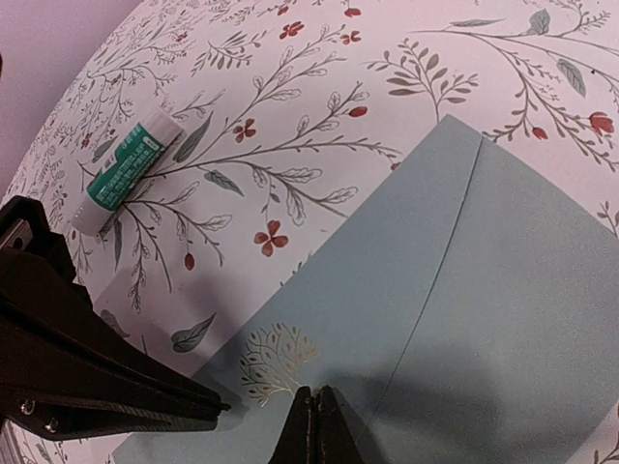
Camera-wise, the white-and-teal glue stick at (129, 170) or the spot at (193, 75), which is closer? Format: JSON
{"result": "white-and-teal glue stick at (129, 170)"}
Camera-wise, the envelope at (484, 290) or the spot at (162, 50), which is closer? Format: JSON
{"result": "envelope at (484, 290)"}
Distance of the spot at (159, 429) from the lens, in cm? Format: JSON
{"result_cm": 9.0}
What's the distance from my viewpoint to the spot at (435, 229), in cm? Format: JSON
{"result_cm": 10.4}
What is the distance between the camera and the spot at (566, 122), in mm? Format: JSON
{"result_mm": 96}
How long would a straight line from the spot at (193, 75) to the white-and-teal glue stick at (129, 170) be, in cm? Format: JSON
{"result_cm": 8.5}
